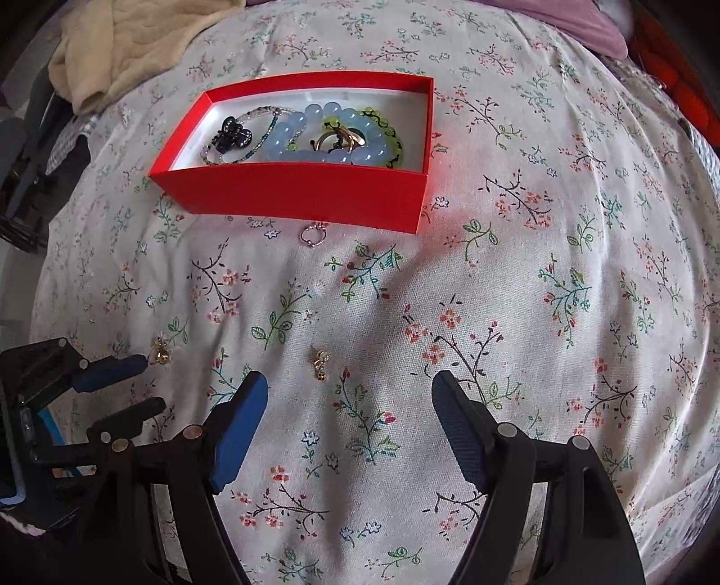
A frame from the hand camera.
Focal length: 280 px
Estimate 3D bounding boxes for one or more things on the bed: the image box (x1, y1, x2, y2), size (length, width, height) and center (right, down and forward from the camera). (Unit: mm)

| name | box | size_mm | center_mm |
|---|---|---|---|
| red box | [149, 71, 433, 234] | [187, 106, 50] | [-48, -104, 164] |

